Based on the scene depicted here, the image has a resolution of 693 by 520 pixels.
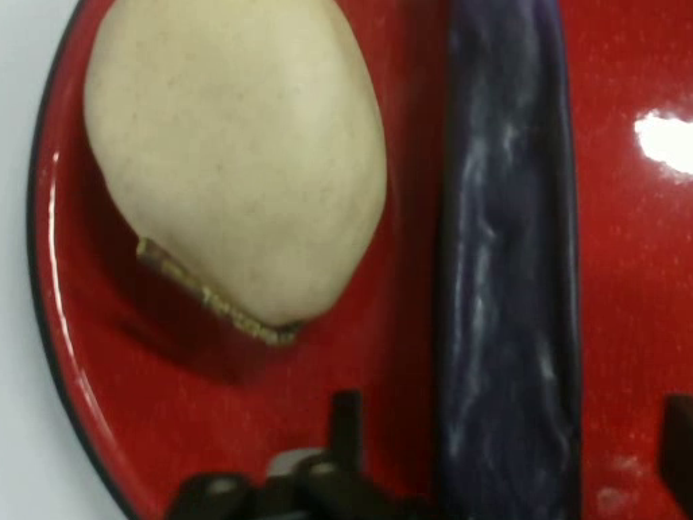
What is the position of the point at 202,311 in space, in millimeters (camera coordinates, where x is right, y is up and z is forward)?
(-39, -14, 225)

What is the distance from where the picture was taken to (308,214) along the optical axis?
178 millimetres

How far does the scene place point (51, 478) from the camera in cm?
23.0

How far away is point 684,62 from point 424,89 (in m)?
0.074

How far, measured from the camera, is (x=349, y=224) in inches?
7.21

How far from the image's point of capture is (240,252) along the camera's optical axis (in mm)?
180

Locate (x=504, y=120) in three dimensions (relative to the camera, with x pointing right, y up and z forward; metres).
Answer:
(0.040, 0.035, 0.206)

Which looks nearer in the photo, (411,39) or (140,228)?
(140,228)

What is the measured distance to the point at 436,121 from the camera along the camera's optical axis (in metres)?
0.231

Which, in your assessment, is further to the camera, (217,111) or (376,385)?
(376,385)

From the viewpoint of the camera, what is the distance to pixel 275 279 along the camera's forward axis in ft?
0.598

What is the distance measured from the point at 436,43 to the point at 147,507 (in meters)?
0.146

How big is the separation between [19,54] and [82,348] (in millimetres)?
90

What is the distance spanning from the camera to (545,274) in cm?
20.0

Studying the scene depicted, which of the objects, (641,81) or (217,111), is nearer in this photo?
(217,111)

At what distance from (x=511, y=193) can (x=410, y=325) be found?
48 millimetres

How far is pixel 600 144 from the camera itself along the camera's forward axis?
230mm

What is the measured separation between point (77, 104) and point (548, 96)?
11.9cm

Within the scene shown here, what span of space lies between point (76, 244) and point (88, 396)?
0.039 metres

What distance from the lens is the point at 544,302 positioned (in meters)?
0.199

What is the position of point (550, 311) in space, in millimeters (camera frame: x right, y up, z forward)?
(50, -13, 198)
